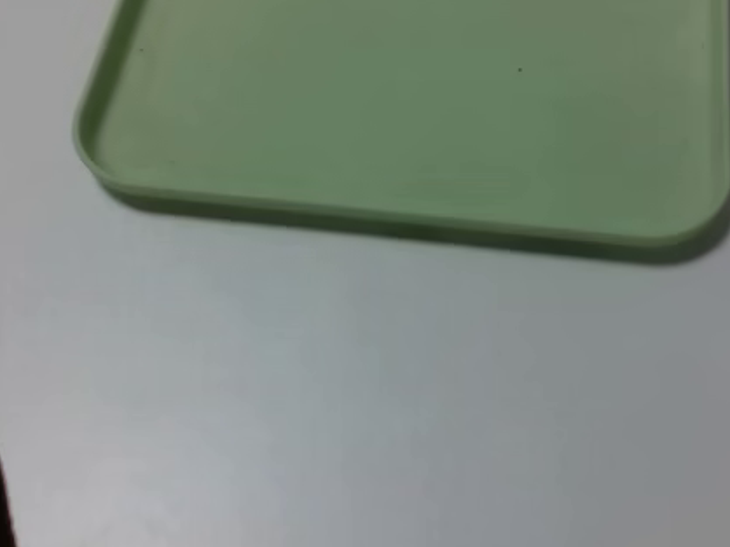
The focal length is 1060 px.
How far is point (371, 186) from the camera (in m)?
0.43
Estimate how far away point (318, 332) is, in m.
0.40
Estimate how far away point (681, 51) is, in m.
0.46
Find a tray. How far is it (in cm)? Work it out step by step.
Pixel: (426, 30)
Edges: (107, 38), (729, 38)
Apparent size = 729 - 107 = 622 px
True size ≈ 27.0 cm
Depth = focal length · true size / apparent size = 1060 · 27.0 / 622 = 46.0 cm
